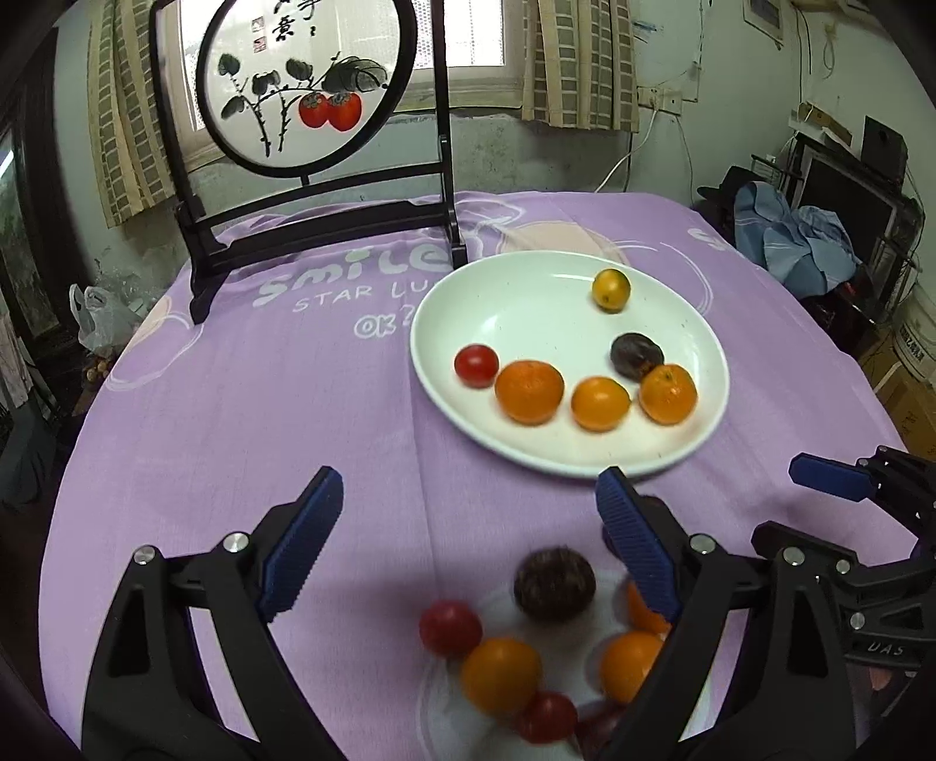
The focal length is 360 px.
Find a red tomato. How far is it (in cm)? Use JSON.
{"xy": [475, 363], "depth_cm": 24.4}
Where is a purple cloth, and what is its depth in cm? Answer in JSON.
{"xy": [212, 424], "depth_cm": 24.0}
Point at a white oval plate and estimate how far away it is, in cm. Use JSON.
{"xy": [527, 305], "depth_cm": 32.9}
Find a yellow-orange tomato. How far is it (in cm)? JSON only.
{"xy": [502, 672], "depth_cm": 11.3}
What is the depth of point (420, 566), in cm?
17.5
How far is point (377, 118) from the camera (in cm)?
29.0
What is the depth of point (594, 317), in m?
0.317
